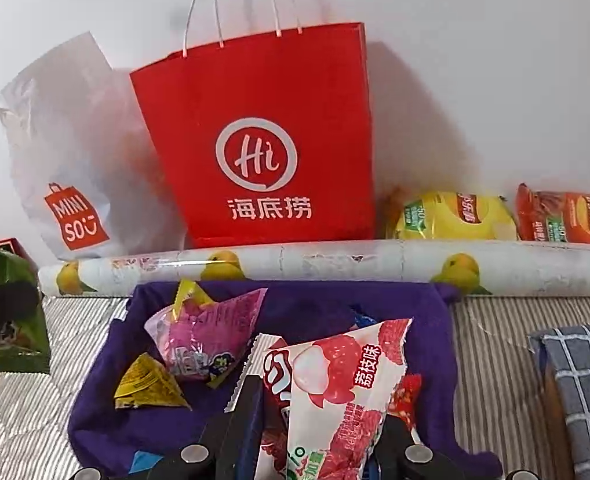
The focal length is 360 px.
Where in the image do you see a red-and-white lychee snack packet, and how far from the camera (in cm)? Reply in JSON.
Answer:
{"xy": [334, 411], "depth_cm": 8.5}

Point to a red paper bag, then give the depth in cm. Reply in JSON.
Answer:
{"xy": [265, 144], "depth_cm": 34.4}

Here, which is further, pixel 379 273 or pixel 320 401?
pixel 379 273

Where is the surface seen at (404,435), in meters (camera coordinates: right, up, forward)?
(0.028, -0.049, 0.078)

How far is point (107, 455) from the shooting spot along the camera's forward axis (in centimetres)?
23.6

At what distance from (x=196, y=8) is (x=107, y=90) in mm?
149

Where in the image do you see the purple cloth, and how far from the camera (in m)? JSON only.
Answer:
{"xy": [103, 411], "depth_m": 0.280}

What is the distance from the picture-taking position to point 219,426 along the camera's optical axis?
0.085 meters

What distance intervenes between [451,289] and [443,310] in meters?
0.034

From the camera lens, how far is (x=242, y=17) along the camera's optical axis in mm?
376

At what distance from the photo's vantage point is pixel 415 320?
323 mm

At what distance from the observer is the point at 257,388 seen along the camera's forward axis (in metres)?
0.101

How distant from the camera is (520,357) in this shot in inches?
11.48

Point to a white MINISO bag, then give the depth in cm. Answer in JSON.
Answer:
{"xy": [73, 155], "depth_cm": 34.2}

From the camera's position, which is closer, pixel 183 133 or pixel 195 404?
pixel 195 404

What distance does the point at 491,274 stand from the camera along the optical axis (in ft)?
1.064

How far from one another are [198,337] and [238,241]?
0.523 ft

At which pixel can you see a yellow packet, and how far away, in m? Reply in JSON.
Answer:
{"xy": [149, 385], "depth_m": 0.281}

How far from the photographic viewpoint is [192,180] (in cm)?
38.8

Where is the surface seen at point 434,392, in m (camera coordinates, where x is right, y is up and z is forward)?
(0.113, -0.120, 0.253)

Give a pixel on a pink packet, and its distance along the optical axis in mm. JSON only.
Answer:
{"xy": [207, 336], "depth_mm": 299}

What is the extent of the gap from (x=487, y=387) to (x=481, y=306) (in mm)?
104
